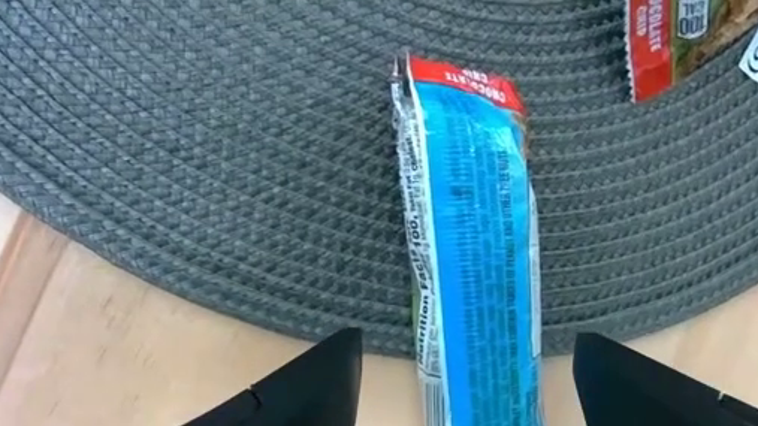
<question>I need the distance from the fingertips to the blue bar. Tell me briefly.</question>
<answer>The blue bar is 1.8 cm away.</answer>
